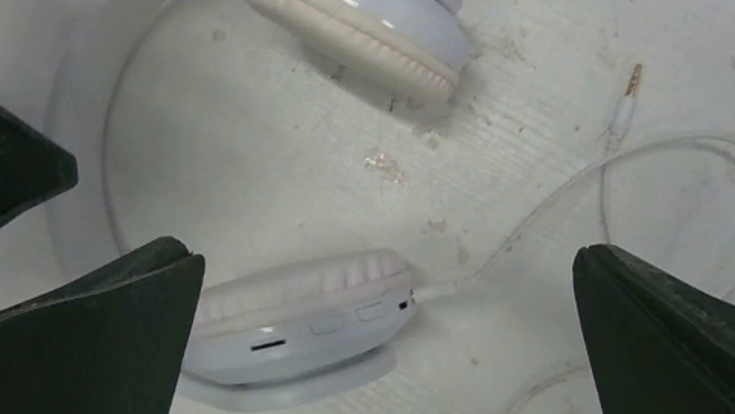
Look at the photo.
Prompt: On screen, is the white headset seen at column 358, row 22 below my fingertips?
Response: no

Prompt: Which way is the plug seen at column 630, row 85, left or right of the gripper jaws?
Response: right

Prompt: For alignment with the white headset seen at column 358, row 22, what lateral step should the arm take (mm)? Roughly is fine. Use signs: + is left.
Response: 10

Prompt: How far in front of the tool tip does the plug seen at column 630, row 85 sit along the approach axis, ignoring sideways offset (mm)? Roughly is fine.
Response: 125

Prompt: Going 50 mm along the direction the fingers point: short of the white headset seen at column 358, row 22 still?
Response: yes

